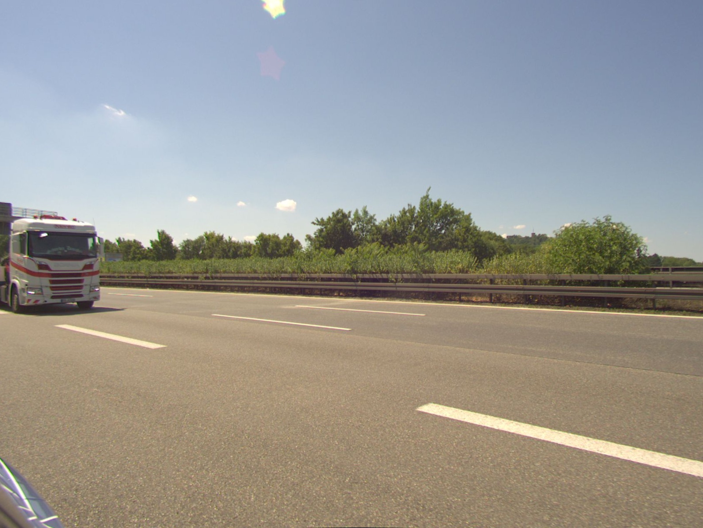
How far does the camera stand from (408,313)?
1427 centimetres

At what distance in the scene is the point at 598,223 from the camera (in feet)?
51.3

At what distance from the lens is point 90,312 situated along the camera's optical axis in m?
16.6

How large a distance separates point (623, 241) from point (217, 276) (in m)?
22.9

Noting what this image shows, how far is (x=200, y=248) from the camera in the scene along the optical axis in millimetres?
71237

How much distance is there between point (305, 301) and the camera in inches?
793

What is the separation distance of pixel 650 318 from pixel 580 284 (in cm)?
361

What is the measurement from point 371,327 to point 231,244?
57675mm

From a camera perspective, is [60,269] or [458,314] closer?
[458,314]

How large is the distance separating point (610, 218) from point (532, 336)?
9.30m

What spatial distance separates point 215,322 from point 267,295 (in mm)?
13104

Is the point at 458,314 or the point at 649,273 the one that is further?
the point at 649,273

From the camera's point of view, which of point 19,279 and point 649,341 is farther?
point 19,279

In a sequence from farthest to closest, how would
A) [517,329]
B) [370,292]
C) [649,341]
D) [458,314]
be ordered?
[370,292]
[458,314]
[517,329]
[649,341]

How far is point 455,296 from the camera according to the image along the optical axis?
18.9m

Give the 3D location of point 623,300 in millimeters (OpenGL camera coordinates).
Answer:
(9183, -1194, -14584)

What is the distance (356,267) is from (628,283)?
1135cm

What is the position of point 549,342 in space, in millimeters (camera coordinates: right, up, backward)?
(3864, -1475, -8473)

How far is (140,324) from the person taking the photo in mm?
12591

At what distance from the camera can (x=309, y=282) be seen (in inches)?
922

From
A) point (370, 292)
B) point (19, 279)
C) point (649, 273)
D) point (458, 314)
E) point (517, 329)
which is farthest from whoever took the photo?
point (370, 292)

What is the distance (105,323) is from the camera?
12816 mm

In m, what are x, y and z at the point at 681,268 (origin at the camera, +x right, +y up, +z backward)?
(11.55, -0.14, -15.10)
